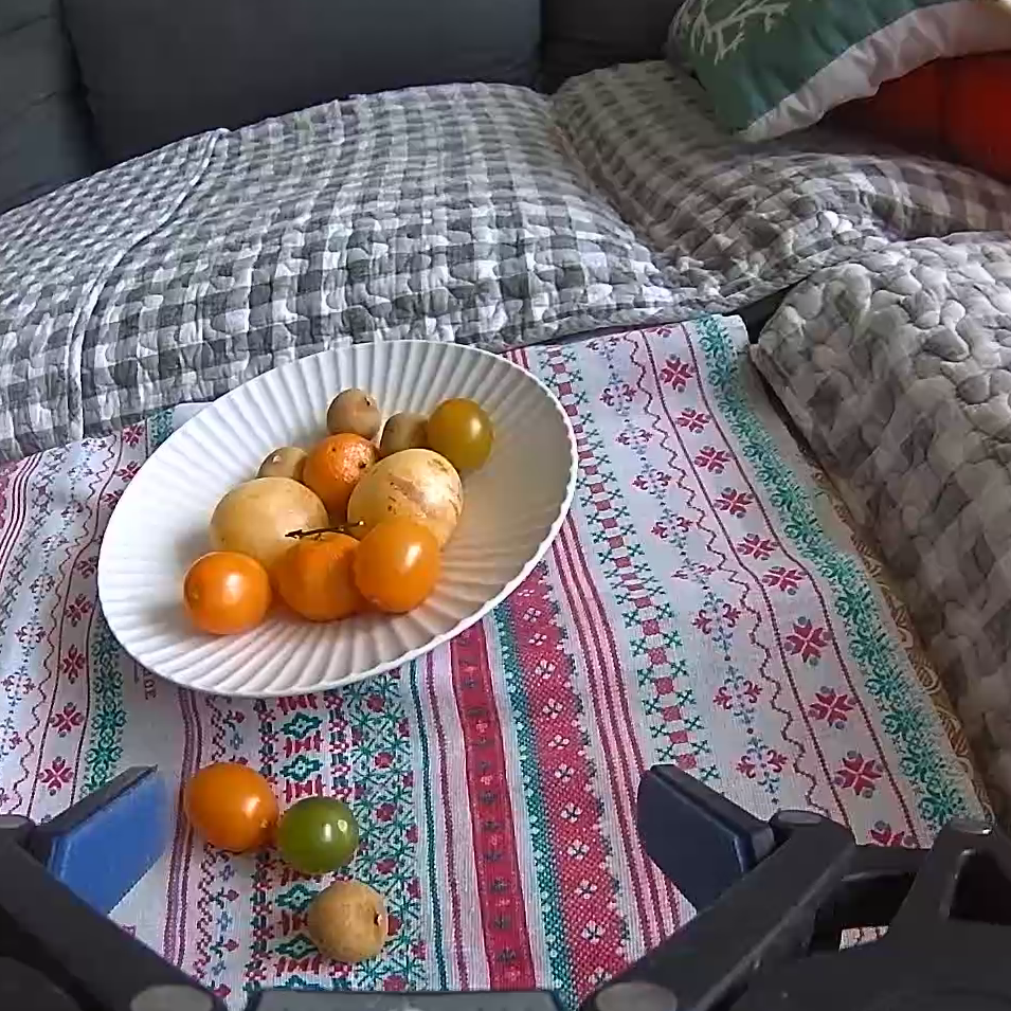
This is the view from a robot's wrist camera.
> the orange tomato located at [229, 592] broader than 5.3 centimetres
No
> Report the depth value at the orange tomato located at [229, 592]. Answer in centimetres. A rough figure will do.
About 29 centimetres.
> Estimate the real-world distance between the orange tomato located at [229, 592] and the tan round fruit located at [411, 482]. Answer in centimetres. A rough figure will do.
Roughly 8 centimetres.
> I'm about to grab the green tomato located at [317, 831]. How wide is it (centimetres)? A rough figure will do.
Close to 3 centimetres.
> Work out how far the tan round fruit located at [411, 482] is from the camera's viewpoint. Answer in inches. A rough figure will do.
Depth: 12 inches.
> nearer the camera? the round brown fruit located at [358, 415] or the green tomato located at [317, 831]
That's the green tomato.
